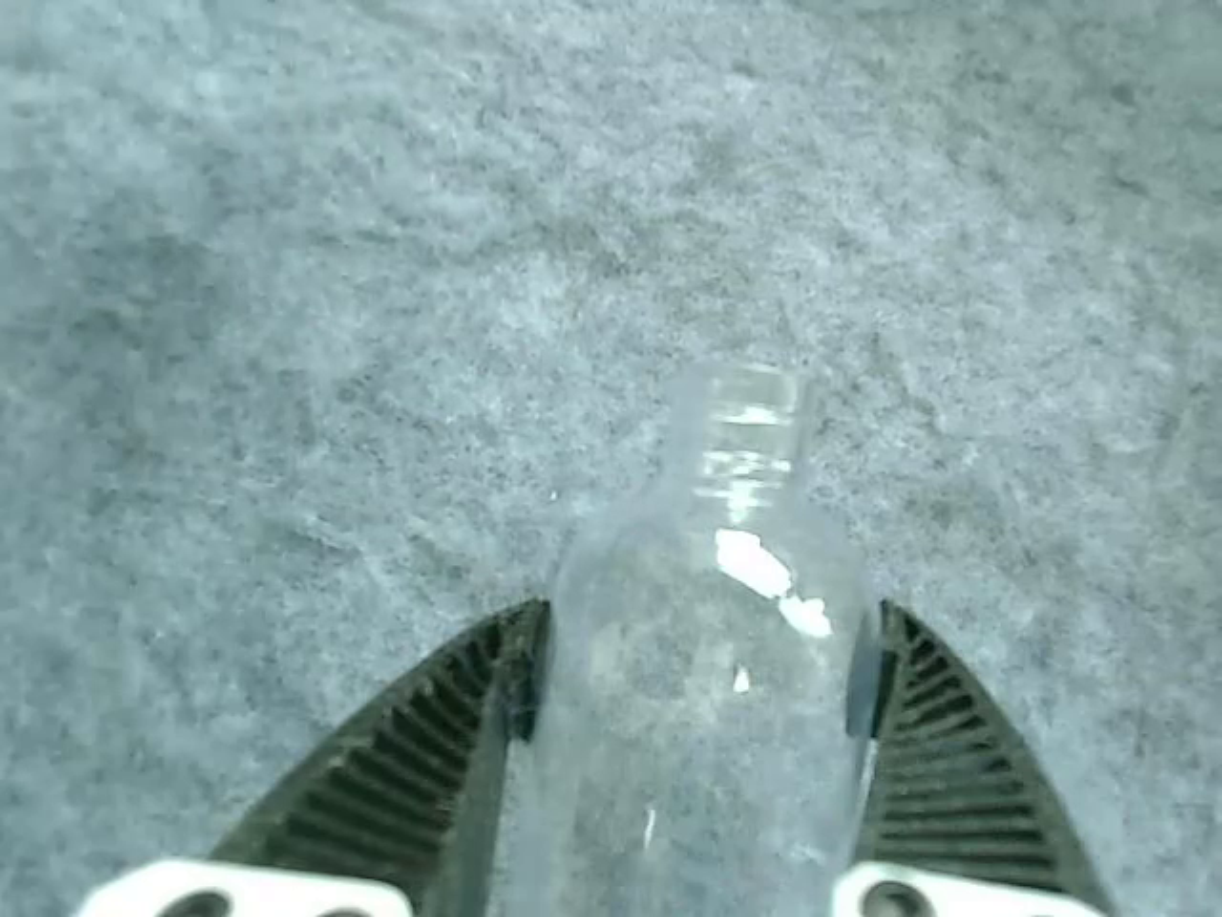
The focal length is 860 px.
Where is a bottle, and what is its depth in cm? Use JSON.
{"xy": [631, 755], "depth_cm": 11.5}
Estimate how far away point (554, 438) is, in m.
0.17
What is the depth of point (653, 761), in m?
0.12
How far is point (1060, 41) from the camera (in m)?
0.22
